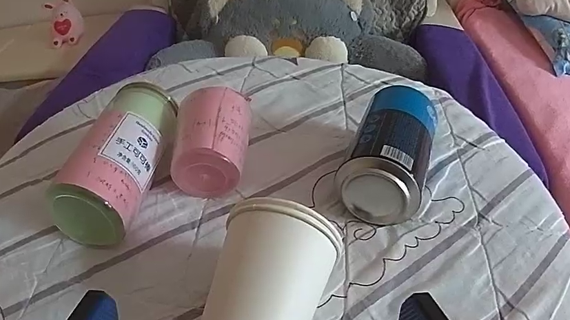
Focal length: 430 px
> If the items were listed from top to bottom as they appear in the image, would the pink-and-green can near [112, 166] come before the grey plush cat?
a. no
b. yes
a
> Using a depth slice that isolates whichever of the grey plush cat and the blue can near [387, 156] is nearer, would the slice contain the blue can near [387, 156]?
a. yes
b. no
a
> With depth measured from the camera, does `depth(the white paper cup near [272, 285]) > depth(the grey plush cat)` hold?
a. no
b. yes
a
> To nest the grey plush cat onto the blue can near [387, 156], which horizontal direction must the grey plush cat move as the camera sees it: right or left?
a. left
b. right
b
> An arrow drawn on the photo from the grey plush cat to the pink-and-green can near [112, 166] points which way horizontally, right or left?
a. right
b. left
b
